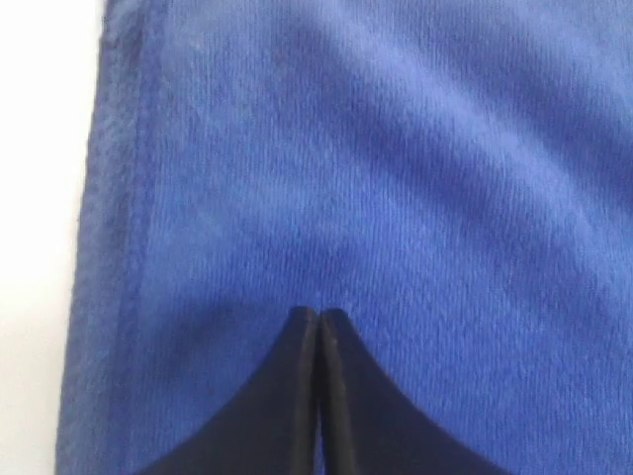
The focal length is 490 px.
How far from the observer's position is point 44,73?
0.502ft

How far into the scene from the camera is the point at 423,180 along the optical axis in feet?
0.460

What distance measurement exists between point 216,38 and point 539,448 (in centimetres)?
14.6

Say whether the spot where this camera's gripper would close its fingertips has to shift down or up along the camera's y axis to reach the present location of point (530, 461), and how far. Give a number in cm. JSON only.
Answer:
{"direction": "down", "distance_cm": 3.0}

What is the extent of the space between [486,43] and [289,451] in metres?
0.131

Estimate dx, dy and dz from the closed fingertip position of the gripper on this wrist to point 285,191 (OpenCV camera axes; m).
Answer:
(-0.010, -0.042, 0.015)

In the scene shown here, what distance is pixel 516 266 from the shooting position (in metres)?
0.139

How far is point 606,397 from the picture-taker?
0.134 metres

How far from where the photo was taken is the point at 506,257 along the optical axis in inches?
5.47

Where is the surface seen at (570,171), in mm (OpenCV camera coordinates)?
(75, -14, 145)

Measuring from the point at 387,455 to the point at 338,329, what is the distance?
0.041 metres

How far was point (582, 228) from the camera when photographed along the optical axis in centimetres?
14.1

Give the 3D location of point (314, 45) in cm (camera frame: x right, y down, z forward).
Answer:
(0.0, -5.1, 14.3)

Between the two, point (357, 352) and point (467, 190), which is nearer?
point (357, 352)

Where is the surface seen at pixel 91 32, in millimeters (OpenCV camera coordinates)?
(-71, -60, 155)

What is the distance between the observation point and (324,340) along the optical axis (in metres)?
0.099

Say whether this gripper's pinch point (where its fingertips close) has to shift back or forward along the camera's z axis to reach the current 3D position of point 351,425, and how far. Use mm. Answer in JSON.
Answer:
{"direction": "back", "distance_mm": 50}

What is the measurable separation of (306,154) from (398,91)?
3.2 centimetres

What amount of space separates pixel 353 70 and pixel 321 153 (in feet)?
0.084

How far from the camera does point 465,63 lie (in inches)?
5.78

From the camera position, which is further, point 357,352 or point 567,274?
point 567,274

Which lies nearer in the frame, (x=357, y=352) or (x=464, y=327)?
(x=357, y=352)

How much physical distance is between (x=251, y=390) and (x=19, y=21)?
0.473 feet

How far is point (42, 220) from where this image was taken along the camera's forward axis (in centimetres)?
14.7

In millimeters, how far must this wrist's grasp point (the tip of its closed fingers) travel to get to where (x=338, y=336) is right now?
23
